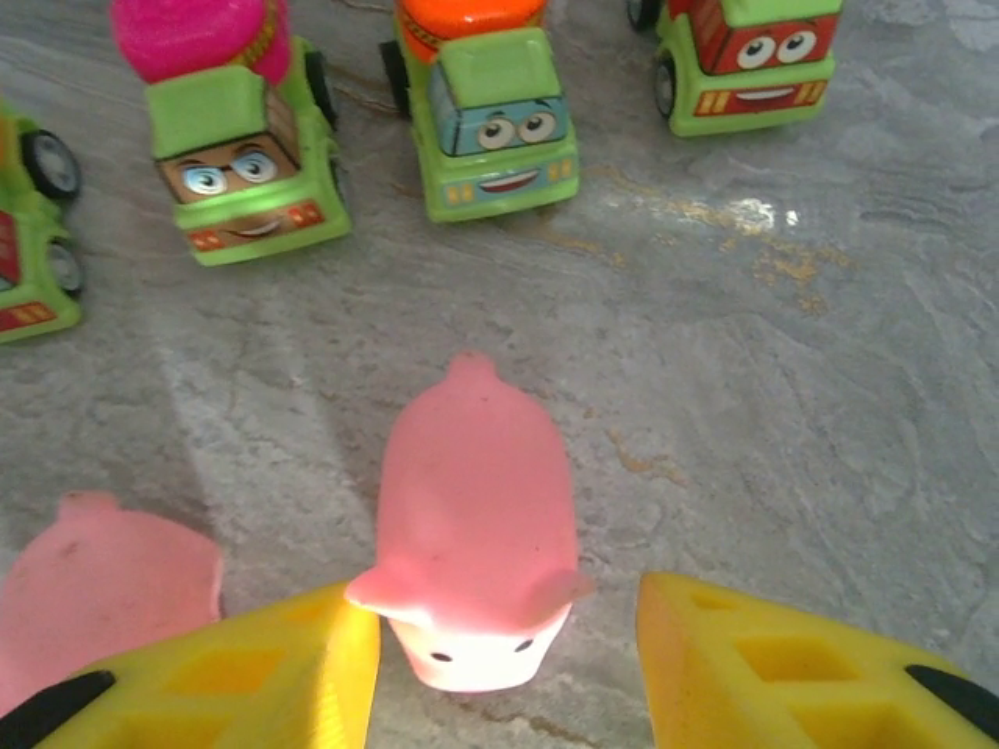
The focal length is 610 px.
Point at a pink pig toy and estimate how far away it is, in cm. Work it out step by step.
Pixel: (476, 581)
Opposite edges: (387, 449), (562, 624)
Size in the image = sqrt((562 - 387)^2 + (624 - 449)^2) = 247 px
True size ≈ 3.5 cm
Depth = focal length * true size / size in the image = 610 * 3.5 / 247 = 8.6 cm
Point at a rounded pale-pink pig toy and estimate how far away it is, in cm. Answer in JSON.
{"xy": [113, 581], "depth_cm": 8.3}
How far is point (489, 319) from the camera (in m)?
0.12
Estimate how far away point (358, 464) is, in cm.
11.1
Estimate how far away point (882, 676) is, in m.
0.06
